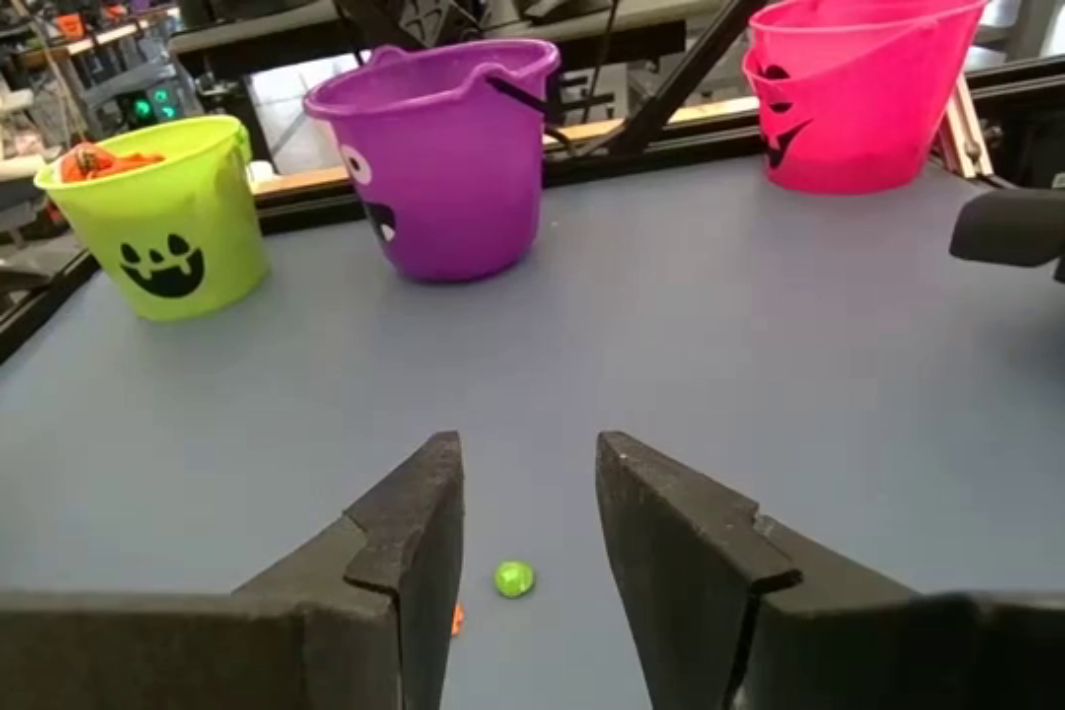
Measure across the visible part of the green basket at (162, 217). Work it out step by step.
Real size ≈ 11.9 cm
Opposite edges: (83, 244), (252, 201)
Apparent size = √((252 - 83)² + (244 - 201)²) = 174 px
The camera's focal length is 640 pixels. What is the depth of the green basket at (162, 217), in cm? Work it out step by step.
Depth = focal length × real size / apparent size = 640 × 11.9 / 174 = 43.8 cm
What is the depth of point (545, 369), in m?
0.353
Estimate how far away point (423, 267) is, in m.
0.441
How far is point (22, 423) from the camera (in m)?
0.401
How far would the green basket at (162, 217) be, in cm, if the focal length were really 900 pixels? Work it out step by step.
Depth = focal length × real size / apparent size = 900 × 11.9 / 174 = 61.6 cm
